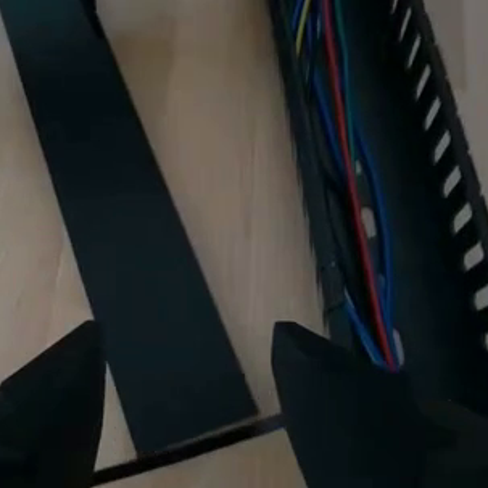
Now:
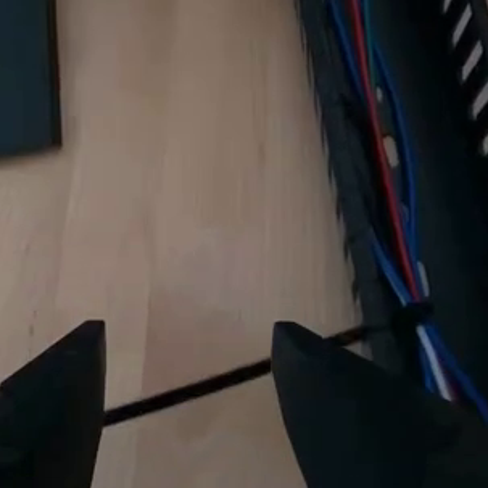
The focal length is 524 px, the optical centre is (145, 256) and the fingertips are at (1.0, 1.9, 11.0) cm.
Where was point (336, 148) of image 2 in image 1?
[316, 220]
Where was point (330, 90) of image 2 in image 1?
[312, 165]
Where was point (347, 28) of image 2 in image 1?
[328, 105]
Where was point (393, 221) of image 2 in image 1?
[370, 290]
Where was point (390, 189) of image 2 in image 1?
[367, 259]
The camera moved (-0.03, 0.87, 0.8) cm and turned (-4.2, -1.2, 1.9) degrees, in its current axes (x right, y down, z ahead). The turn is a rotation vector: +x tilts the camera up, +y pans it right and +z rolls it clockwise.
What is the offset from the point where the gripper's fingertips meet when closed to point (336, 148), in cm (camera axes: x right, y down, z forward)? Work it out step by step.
Match in image 1: (316, 220)
Lens distortion: small
Corrected for the turn = (316, 220) rotated by (4.2, 1.2, -1.9) degrees = (328, 175)
Shift in y = 175 - 148 = 27 px
Pixels from centre = 175 - 256 = -81 px
Depth = (focal length * move down - pixels from centre * move ahead) / shift = (524 * 0.87 - (-81) * 0.8) / 27 = (455.88 - (-64.8)) / 27 = 520.68 / 27 = 19.3 cm
Right of the camera = (x - centre x) * depth / focal length = (336 - 145) * 19.3 / 524 = 7.0 cm
Down from the camera = (y - centre y) * depth / focal length = (148 - 256) * 19.3 / 524 = -4.0 cm
Offset = (right, down, depth) - fingertips = (7.0, -4.0, 19.3) - (1.0, 1.9, 11.0) = (6.0, -5.9, 8.3) cm
If I closed now, would that point be between the fingertips? no
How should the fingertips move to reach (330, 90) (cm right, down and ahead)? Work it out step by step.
Match in image 1: (312, 165)
Lens distortion: small
Corrected for the turn = (312, 165) rotated by (4.2, 1.2, -1.9) degrees = (323, 118)
Shift in y = 118 - 90 = 28 px
Pixels from centre = 118 - 256 = -138 px
Depth = (focal length * move down - pixels from centre * move ahead) / shift = (524 * 0.87 - (-138) * 0.8) / 28 = (455.88 - (-110.4)) / 28 = 566.28 / 28 = 20.2 cm
Right of the camera = (x - centre x) * depth / focal length = (330 - 145) * 20.2 / 524 = 7.1 cm
Down from the camera = (y - centre y) * depth / focal length = (90 - 256) * 20.2 / 524 = -6.4 cm
Offset = (right, down, depth) - fingertips = (7.1, -6.4, 20.2) - (1.0, 1.9, 11.0) = (6.1, -8.3, 9.2) cm
If I closed now, would that point be between the fingertips? no
